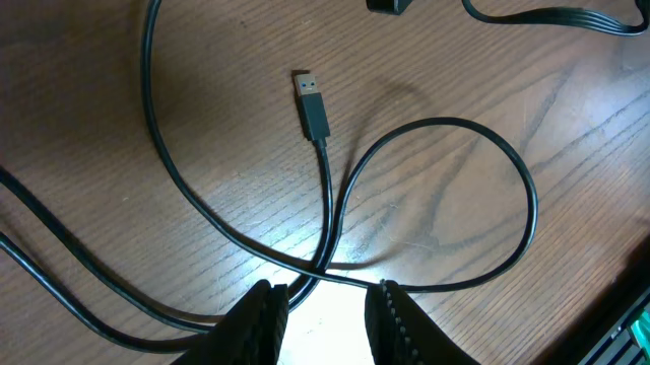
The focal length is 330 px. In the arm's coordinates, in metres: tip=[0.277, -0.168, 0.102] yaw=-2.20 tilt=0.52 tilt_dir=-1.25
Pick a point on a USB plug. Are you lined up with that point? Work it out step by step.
USB plug: pixel (312, 104)
Where the gripper would land: (268, 231)
Error right in the image: about 0.025 m
Error up in the image: about 0.076 m
Image right, in the arm's axes = (cos(yaw), sin(yaw)) = (cos(-2.20), sin(-2.20)) = (-0.589, -0.808)
Image up, in the arm's axes = (-sin(yaw), cos(yaw)) = (0.808, -0.589)
Move = error right * image right + error up * image up = 0.025 * (-0.589, -0.808) + 0.076 * (0.808, -0.589) = (0.047, -0.065) m
Goal = tip + move = (0.277, -0.168) + (0.047, -0.065) = (0.324, -0.233) m
Distance to move = sqrt(0.047^2 + (-0.065)^2) = 0.080 m
Lined up (within 0.02 m)? 0.080 >= 0.02, so no
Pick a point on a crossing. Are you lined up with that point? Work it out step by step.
Crossing: pixel (319, 271)
Where the gripper would land: (268, 231)
Error right in the image: about 0.032 m
Error up in the image: about -0.026 m
Image right, in the arm's axes = (cos(yaw), sin(yaw)) = (cos(-2.20), sin(-2.20)) = (-0.589, -0.808)
Image up, in the arm's axes = (-sin(yaw), cos(yaw)) = (0.808, -0.589)
Move = error right * image right + error up * image up = 0.032 * (-0.589, -0.808) + (-0.026) * (0.808, -0.589) = (-0.040, -0.011) m
Goal = tip + move = (0.277, -0.168) + (-0.040, -0.011) = (0.237, -0.179) m
Distance to move = sqrt((-0.040)^2 + (-0.011)^2) = 0.041 m
Lined up (within 0.02 m)? 0.041 >= 0.02, so no
